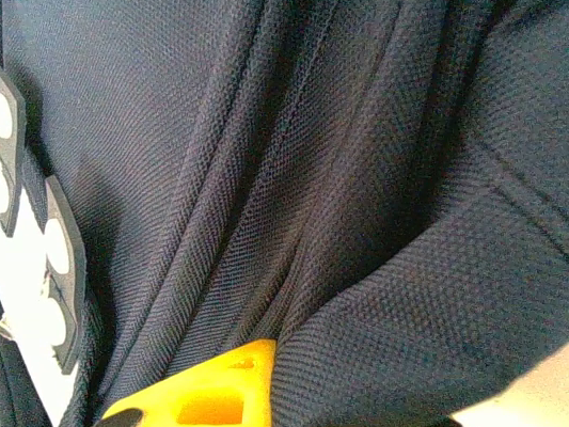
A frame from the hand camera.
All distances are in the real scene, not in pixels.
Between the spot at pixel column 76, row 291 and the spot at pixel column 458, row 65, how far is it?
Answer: My estimate is 10.4 cm.
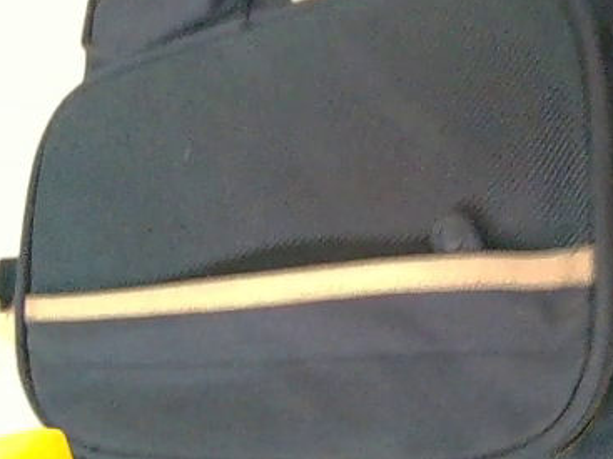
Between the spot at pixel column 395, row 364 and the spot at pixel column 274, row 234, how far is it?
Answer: My estimate is 6.1 cm.
